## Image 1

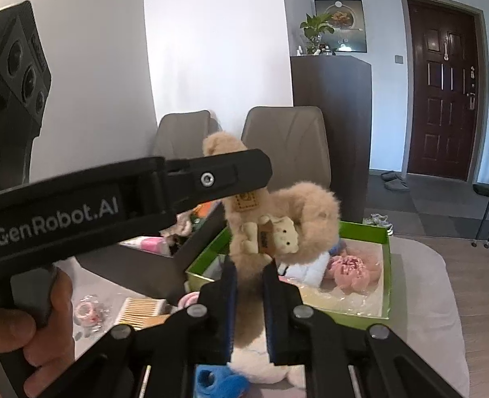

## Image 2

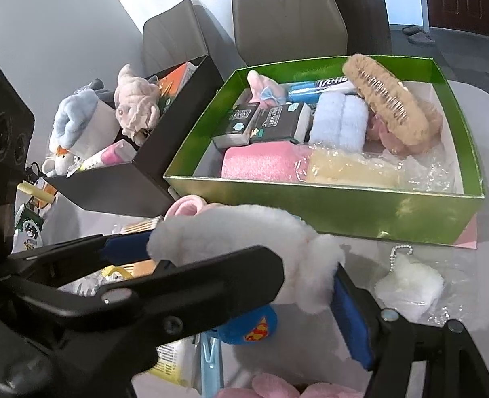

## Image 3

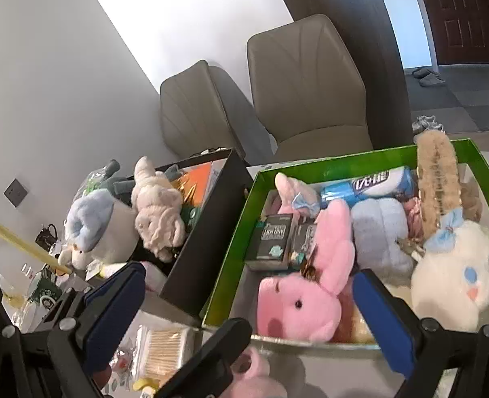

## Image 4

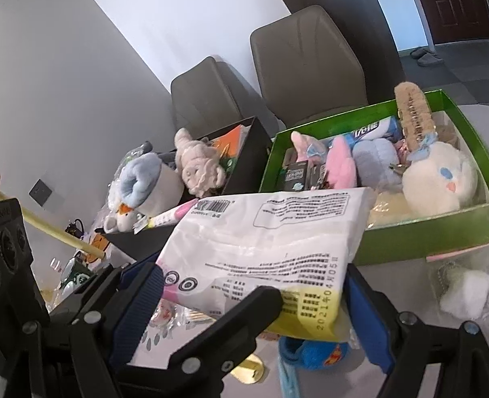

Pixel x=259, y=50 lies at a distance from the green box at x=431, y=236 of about 105 cm.
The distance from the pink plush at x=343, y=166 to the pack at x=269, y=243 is 14 cm.
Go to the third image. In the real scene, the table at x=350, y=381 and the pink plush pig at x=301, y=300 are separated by 10 cm, point to point.
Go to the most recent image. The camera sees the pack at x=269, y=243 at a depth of 14 cm.
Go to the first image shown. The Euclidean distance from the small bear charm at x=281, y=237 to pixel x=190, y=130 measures 130 cm.
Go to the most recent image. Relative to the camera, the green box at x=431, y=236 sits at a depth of 17 cm.
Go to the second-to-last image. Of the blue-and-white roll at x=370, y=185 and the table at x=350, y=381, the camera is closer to the table.
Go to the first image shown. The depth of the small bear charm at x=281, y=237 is 12 cm.
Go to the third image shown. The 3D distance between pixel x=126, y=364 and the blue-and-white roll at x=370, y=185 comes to 39 cm.
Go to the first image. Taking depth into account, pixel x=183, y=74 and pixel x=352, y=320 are 144 cm apart.
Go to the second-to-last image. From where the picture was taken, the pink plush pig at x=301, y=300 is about 16 cm away.
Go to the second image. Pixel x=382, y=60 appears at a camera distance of 23 cm.
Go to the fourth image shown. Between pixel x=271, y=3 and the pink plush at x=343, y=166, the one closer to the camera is the pink plush at x=343, y=166.
